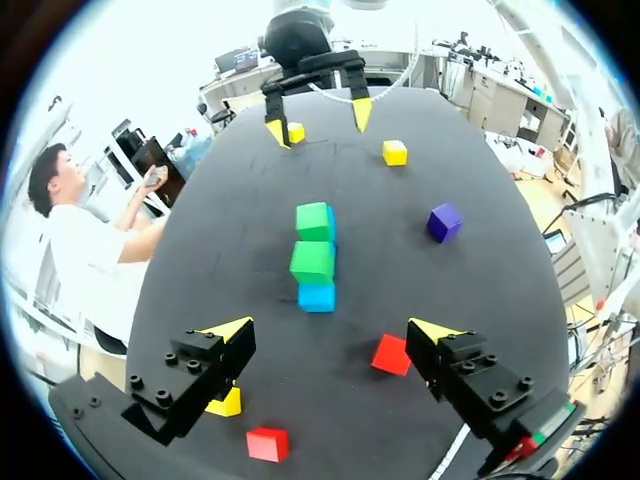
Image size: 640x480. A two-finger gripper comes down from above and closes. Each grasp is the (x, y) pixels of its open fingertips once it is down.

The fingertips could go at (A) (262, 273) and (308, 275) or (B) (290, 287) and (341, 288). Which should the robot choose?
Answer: B

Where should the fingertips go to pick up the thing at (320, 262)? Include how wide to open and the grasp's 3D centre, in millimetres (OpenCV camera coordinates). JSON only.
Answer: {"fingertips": [[289, 280], [344, 280]], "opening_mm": 54, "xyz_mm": [-13, 35, 200]}

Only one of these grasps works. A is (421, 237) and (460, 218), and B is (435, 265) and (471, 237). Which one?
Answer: A

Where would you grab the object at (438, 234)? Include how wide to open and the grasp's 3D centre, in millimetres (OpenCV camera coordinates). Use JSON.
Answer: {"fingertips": [[422, 208], [460, 250]], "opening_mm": 74, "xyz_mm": [138, -20, 233]}

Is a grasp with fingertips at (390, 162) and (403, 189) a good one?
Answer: No

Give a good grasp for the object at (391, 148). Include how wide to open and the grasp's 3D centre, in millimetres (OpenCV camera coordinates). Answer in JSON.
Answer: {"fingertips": [[378, 158], [408, 156]], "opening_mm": 52, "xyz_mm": [105, -143, 314]}

